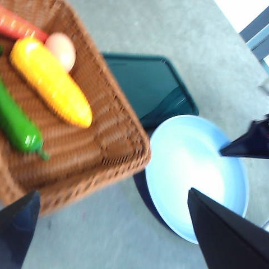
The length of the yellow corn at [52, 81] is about 0.139m.
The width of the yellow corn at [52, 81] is 0.047m.
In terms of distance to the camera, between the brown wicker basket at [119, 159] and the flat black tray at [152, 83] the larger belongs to the flat black tray.
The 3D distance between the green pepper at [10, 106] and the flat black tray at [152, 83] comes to 0.315m.
